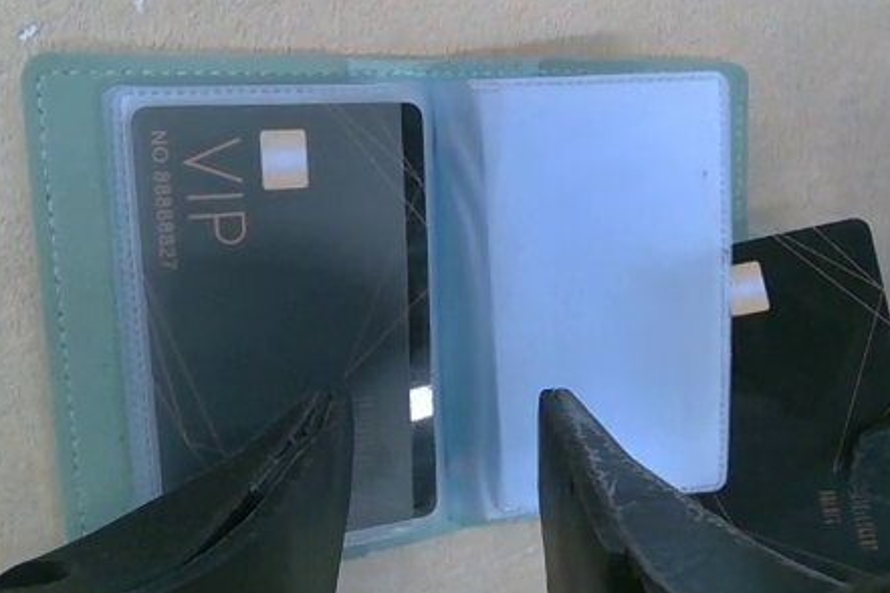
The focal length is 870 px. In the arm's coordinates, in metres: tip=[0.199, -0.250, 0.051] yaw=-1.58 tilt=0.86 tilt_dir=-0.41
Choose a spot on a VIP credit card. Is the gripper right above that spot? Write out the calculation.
VIP credit card: pixel (281, 196)
Going straight down, the gripper lands at: (388, 380)
Error right in the picture ≈ -0.021 m
Error up in the picture ≈ 0.037 m
Picture right, in the arm's axes = (cos(yaw), sin(yaw)) = (cos(-1.58), sin(-1.58)) = (-0.009, -1.000)
Picture up, in the arm's axes = (-sin(yaw), cos(yaw)) = (1.000, -0.009)
Move = error right * picture right + error up * picture up = -0.021 * (-0.009, -1.000) + 0.037 * (1.000, -0.009) = (0.037, 0.021) m
Goal = tip + move = (0.199, -0.250) + (0.037, 0.021) = (0.236, -0.229) m
Distance to move = sqrt(0.037^2 + 0.021^2) = 0.043 m
Lined up (within 0.02 m)? 0.043 >= 0.02, so no
